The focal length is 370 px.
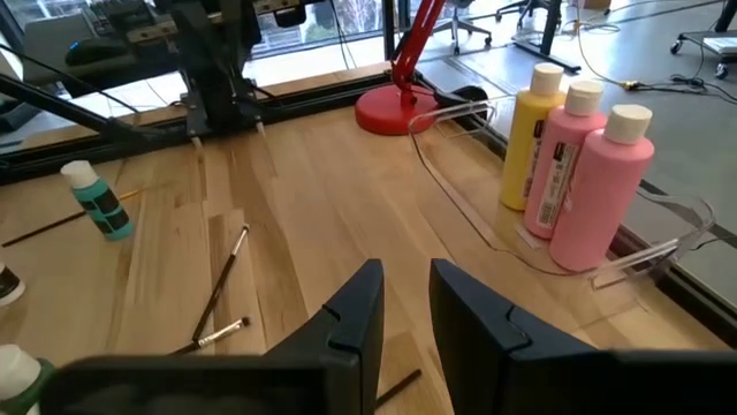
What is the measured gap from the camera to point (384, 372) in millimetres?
310

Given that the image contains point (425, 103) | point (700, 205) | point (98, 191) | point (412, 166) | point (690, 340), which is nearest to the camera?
point (690, 340)

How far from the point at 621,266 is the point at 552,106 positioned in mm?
171

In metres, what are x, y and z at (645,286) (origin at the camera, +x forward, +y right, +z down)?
(0.357, 0.261, 0.076)

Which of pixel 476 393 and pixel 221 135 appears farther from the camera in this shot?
pixel 221 135

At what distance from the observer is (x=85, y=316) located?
0.372m

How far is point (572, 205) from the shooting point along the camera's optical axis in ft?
1.100

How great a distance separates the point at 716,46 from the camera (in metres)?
2.667

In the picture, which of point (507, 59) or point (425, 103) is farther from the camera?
point (507, 59)

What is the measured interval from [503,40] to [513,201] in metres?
3.525

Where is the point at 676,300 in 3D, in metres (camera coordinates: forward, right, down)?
(0.341, 0.278, 0.085)

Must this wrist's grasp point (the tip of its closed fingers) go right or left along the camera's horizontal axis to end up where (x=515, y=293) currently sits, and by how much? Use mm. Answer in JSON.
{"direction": "right", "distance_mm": 125}

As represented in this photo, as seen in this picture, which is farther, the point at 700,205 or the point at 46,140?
the point at 700,205

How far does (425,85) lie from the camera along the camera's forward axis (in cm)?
66.2

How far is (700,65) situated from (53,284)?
379.6 cm

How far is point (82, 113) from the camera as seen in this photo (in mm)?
558

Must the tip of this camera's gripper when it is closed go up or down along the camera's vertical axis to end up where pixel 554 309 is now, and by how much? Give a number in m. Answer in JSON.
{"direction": "down", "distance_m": 0.076}

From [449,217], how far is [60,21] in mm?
1294

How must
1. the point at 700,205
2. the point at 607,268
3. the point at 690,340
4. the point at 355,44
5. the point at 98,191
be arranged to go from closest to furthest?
the point at 690,340 → the point at 607,268 → the point at 98,191 → the point at 700,205 → the point at 355,44

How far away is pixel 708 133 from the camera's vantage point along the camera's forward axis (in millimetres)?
2073

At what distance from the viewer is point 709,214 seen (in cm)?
159.0

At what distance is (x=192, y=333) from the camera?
35.0 centimetres

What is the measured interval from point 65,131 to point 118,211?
1.203ft

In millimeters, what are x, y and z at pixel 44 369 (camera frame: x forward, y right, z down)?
(252, -225, 110)

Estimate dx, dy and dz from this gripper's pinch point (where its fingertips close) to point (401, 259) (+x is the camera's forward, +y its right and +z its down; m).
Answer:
(0.294, 0.017, 0.038)

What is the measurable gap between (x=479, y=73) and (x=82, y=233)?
115.48 inches

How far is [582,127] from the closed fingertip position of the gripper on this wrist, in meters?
0.284
